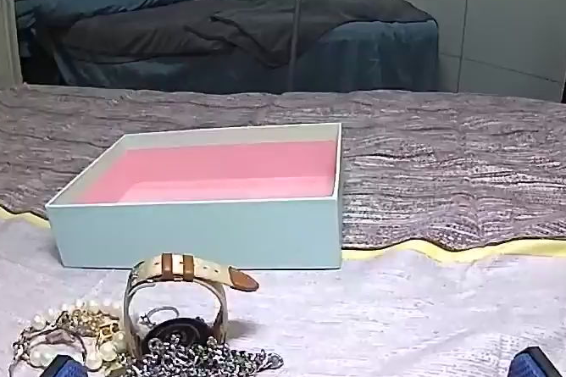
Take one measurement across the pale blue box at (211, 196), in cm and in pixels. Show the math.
Real size ≈ 22.1 cm
Endpoints: (56, 196), (341, 196)
Size in pixels = 341 - 56 = 285 px
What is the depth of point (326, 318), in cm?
27.9
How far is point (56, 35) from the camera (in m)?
1.721
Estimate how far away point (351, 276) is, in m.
0.311
